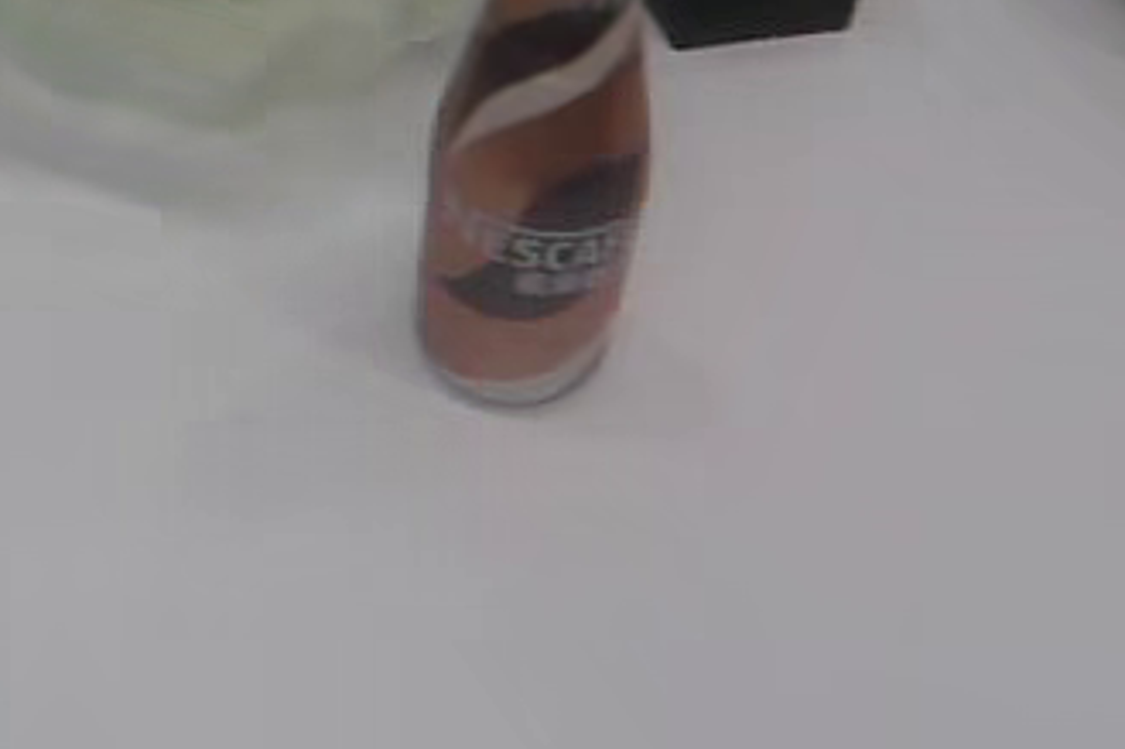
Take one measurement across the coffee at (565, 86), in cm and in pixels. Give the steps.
Actual span ~ 4.8 cm
Opposite edges: (452, 77), (646, 94)
Apparent span = sqrt((646 - 452)**2 + (94 - 77)**2) = 195 px
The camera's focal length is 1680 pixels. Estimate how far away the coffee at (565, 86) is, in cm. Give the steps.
Distance from the camera = focal length * actual span / apparent span = 1680 * 4.8 / 195 = 41.4 cm
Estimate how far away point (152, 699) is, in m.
0.405
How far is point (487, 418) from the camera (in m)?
0.474
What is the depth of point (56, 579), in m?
0.423
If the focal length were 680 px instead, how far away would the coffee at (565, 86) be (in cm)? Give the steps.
Distance from the camera = focal length * actual span / apparent span = 680 * 4.8 / 195 = 16.7 cm
